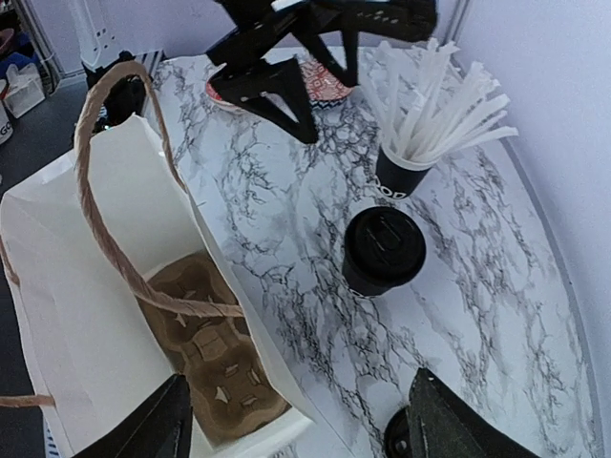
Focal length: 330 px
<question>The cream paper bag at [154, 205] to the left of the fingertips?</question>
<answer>Yes.</answer>
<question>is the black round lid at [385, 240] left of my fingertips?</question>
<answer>No.</answer>
